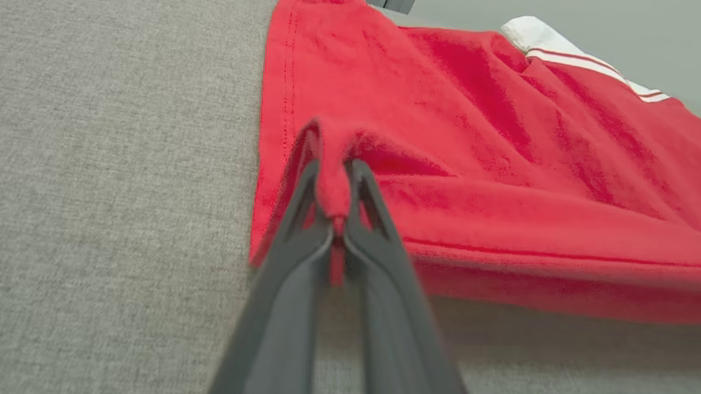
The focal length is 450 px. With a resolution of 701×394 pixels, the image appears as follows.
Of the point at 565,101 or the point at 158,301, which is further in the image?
the point at 565,101

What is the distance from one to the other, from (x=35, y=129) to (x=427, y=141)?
0.595 feet

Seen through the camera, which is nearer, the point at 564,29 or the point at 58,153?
the point at 58,153

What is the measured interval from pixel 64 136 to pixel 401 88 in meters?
0.181

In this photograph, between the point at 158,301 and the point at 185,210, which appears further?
the point at 185,210

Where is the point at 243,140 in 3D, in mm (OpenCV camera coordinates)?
(-49, -27, 203)

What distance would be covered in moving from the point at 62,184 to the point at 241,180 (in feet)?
0.223

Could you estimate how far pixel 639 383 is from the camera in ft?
0.641

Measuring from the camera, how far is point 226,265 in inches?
6.42

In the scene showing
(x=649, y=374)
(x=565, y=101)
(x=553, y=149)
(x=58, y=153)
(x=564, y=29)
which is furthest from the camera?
(x=564, y=29)

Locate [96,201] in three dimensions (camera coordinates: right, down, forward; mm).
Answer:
(-94, 2, 160)

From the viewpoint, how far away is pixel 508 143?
26.2 cm

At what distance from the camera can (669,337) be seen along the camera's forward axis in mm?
218

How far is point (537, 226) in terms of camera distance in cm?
13.6

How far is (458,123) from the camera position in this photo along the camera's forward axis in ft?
0.857

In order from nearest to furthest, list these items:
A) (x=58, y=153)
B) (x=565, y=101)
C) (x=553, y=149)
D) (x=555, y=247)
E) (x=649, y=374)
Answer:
(x=555, y=247) → (x=58, y=153) → (x=649, y=374) → (x=553, y=149) → (x=565, y=101)

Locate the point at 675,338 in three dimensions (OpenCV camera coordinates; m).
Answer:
(0.153, 0.066, 0.218)

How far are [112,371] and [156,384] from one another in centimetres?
1.3

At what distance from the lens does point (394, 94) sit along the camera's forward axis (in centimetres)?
26.2

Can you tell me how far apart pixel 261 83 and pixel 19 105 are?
112 mm

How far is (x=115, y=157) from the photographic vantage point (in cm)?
17.4

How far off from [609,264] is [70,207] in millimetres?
179

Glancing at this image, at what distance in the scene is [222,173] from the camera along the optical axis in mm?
187
